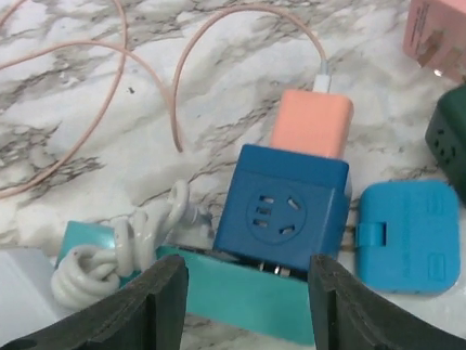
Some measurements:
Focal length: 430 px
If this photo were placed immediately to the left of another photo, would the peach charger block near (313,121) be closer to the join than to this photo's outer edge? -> yes
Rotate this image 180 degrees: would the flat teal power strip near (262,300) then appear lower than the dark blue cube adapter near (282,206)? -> no
